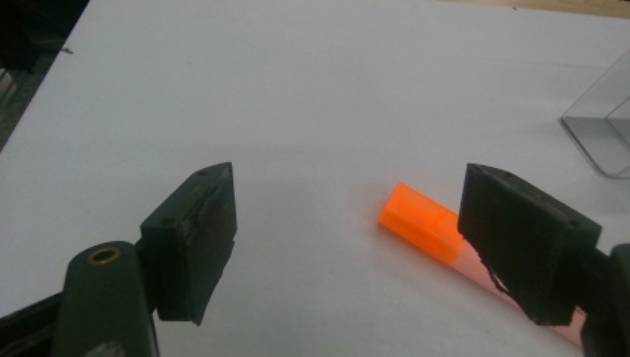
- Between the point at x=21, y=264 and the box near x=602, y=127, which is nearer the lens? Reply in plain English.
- The point at x=21, y=264.
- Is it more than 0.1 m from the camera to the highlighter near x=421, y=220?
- yes
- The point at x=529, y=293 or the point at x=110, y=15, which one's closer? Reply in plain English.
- That's the point at x=529, y=293.
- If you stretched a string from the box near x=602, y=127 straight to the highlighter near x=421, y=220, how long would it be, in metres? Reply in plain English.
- Around 0.180 m.
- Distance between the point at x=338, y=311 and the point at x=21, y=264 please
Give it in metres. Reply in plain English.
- It's about 0.133 m.
